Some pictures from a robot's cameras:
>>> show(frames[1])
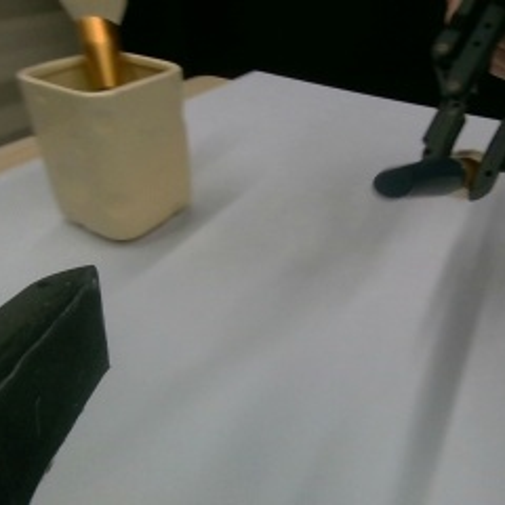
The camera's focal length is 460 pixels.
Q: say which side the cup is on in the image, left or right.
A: left
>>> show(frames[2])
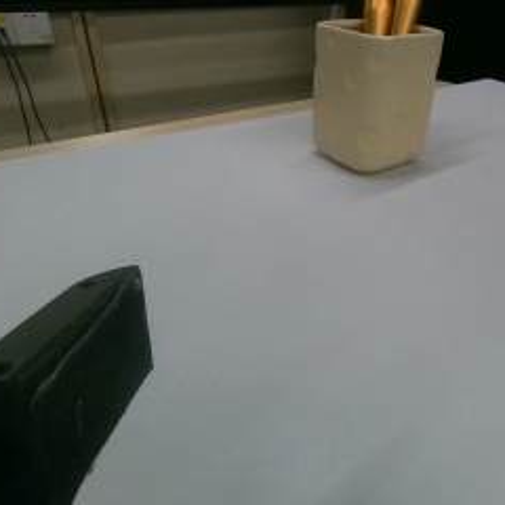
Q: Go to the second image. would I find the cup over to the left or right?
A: right
